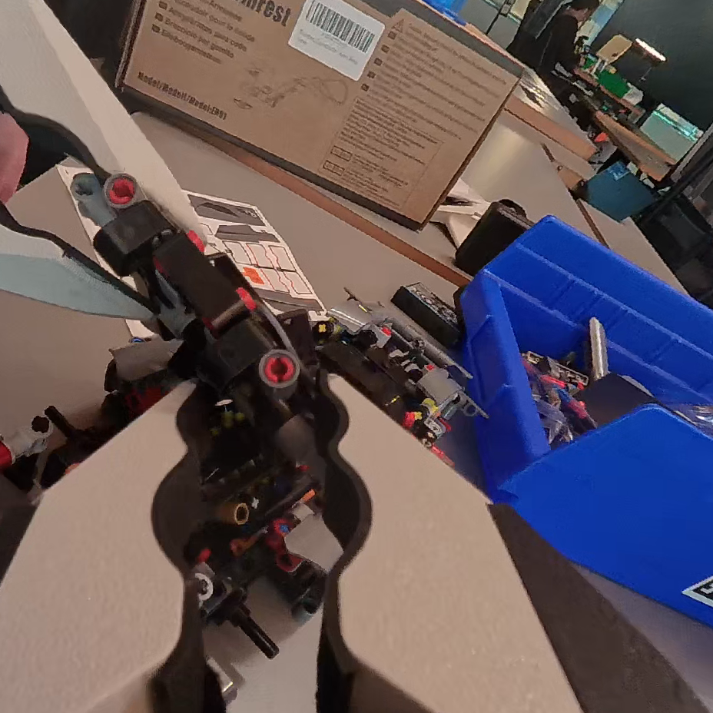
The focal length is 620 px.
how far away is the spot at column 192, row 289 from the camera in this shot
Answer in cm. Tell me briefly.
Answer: Looks like 12.4 centimeters.
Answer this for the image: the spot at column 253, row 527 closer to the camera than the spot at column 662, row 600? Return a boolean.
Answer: True
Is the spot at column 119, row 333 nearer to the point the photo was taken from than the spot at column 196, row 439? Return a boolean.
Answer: False
